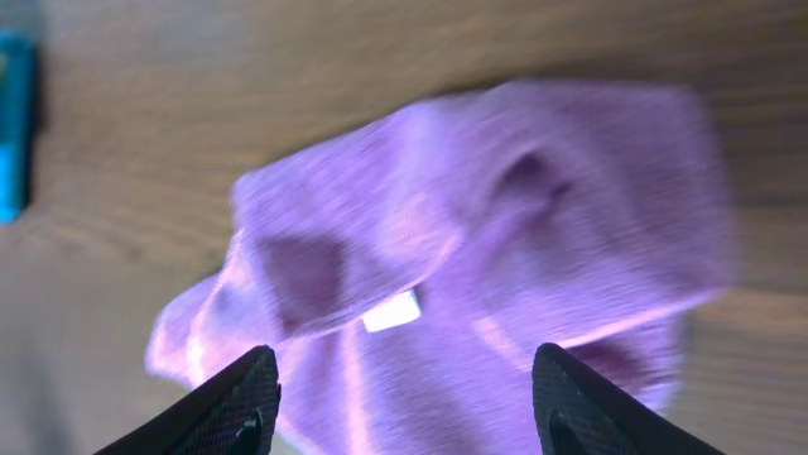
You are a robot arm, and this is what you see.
Looking through the wrist camera, the vertical separation between the gripper's forward line and the purple cloth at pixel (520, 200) is 1.2 centimetres up.
The fingertips would draw even with the purple cloth after a forward move of 8.1 centimetres.
In this image, the purple cloth sits on the gripper's right.
